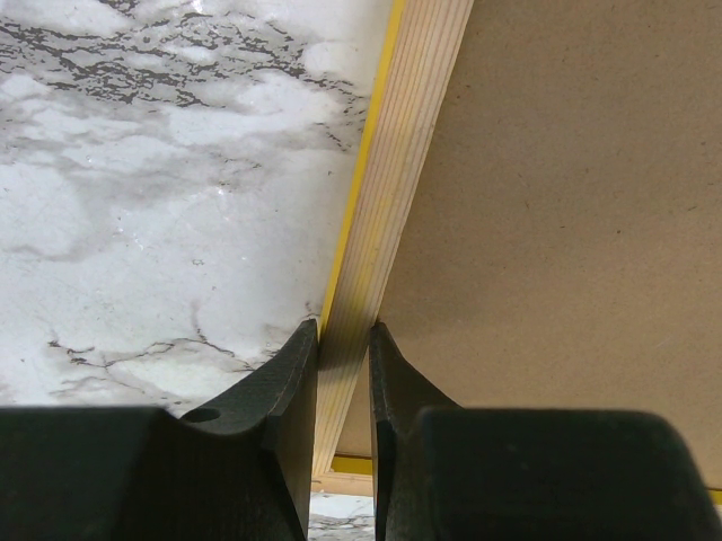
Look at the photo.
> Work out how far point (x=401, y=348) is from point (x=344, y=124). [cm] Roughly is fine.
About 8 cm, straight-line.
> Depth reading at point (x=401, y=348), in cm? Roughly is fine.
Looks like 16 cm.
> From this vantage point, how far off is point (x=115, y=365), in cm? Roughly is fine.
Somewhere near 17 cm.
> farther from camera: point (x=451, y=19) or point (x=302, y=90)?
It would be point (x=302, y=90).
